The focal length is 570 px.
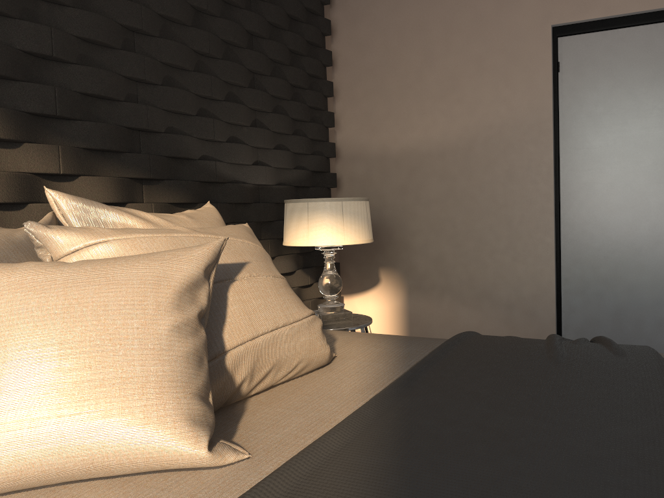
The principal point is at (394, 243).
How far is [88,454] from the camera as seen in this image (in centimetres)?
87

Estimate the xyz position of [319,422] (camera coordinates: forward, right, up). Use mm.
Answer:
(1148, -152, -361)

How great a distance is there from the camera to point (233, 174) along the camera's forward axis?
9.42 feet

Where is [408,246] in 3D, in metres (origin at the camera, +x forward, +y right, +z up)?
(3.80, 0.09, -0.02)

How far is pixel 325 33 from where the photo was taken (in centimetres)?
370

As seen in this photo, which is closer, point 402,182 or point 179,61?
point 179,61

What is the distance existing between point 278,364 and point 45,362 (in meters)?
0.54

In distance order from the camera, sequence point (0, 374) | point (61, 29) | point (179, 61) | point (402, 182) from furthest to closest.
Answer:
point (402, 182) → point (179, 61) → point (61, 29) → point (0, 374)

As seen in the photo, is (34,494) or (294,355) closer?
(34,494)

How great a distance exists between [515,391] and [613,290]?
235 cm

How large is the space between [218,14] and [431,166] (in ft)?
5.14

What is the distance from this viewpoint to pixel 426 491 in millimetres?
822

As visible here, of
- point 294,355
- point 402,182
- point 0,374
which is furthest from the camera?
point 402,182

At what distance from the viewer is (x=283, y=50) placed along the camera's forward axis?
10.6 ft

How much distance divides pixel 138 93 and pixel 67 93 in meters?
0.36

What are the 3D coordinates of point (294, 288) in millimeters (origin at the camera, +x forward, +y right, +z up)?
(3326, -583, -266)

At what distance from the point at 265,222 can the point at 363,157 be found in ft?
3.36

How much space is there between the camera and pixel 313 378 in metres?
1.44

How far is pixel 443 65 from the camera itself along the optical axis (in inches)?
143

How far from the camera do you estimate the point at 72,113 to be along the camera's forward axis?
2.02 m

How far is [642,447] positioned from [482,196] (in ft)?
8.83

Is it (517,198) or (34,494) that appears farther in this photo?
(517,198)

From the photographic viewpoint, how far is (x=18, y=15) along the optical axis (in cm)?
185
